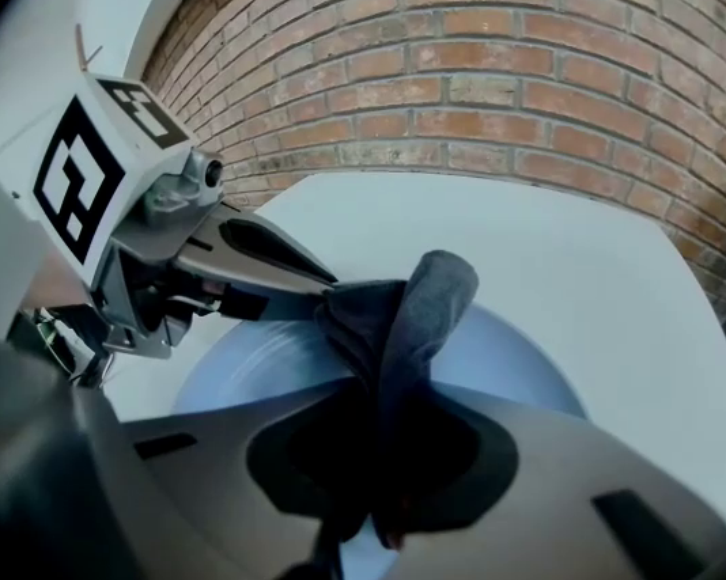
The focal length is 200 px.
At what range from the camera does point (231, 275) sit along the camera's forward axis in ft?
0.30

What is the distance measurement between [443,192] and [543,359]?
29.6 cm

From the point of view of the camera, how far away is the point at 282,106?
0.38 meters

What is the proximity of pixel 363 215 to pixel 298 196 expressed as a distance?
0.629 ft

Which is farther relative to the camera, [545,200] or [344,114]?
[344,114]

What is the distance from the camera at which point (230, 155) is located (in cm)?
57.5

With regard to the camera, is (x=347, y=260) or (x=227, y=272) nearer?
(x=227, y=272)

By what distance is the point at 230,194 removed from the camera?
0.74 m

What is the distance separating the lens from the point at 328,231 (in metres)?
0.28

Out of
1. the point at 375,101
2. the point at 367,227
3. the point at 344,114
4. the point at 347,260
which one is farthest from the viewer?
the point at 344,114

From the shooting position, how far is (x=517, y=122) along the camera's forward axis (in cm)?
21.6

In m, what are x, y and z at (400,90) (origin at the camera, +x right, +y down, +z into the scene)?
(0.058, -0.354, 0.265)

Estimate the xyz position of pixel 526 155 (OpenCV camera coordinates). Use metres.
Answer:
(0.278, -0.231, 0.244)

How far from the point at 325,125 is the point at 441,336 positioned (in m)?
0.50

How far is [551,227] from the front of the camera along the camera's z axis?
7.80 inches

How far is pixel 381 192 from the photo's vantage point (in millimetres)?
334

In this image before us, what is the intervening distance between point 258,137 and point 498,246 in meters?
0.66

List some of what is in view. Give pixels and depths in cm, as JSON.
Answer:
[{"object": "dark cloth", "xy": [411, 296], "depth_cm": 9.6}]
